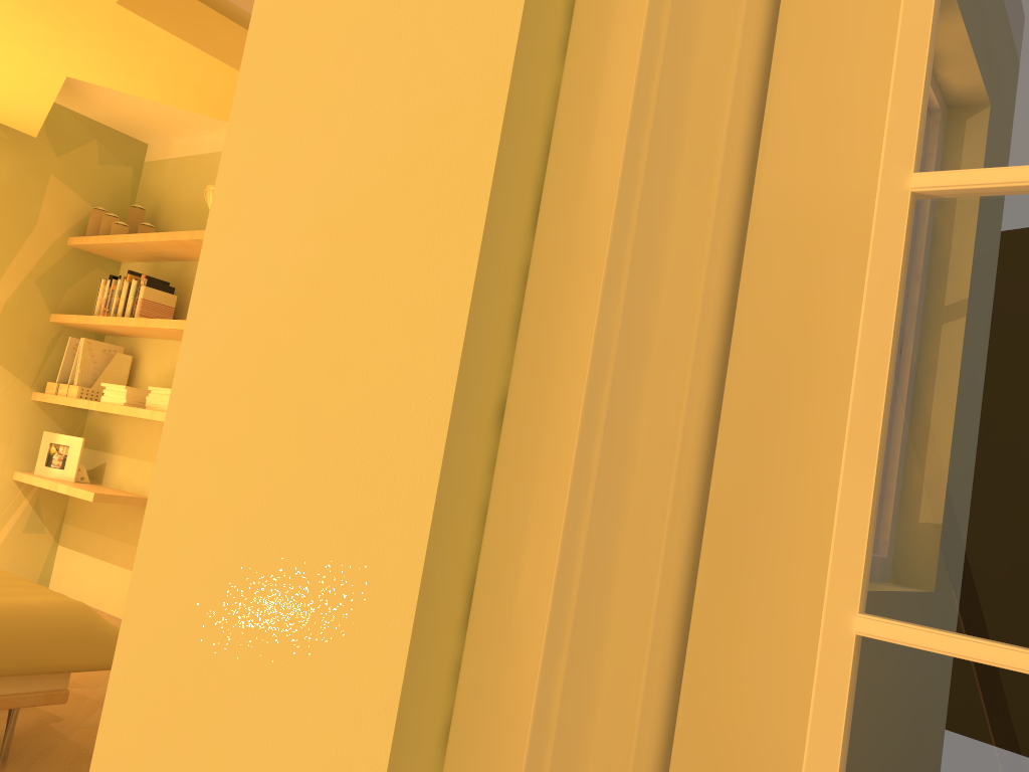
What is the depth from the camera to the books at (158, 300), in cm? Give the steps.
Edge pixels: (136, 300), (174, 308)
Real span across the line of sight ≈ 18.3 cm
Span in pixels = √((174 - 136)² + (308 - 300)²) = 39 px
Focal length ≈ 890 px
Depth = focal length × real span / span in pixels = 890 × 18.3 / 39 = 417.6 cm
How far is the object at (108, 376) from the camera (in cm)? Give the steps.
Edge pixels: (69, 397), (131, 356)
Real span across the line of sight ≈ 36.5 cm
Span in pixels = √((131 - 69)² + (397 - 356)²) = 74 px
Depth = focal length × real span / span in pixels = 890 × 36.5 / 74 = 439.0 cm
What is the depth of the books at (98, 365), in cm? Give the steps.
Edge pixels: (70, 376), (127, 376)
Real span across the line of sight ≈ 28.1 cm
Span in pixels = 127 - 70 = 57 px
Depth = focal length × real span / span in pixels = 890 × 28.1 / 57 = 438.8 cm
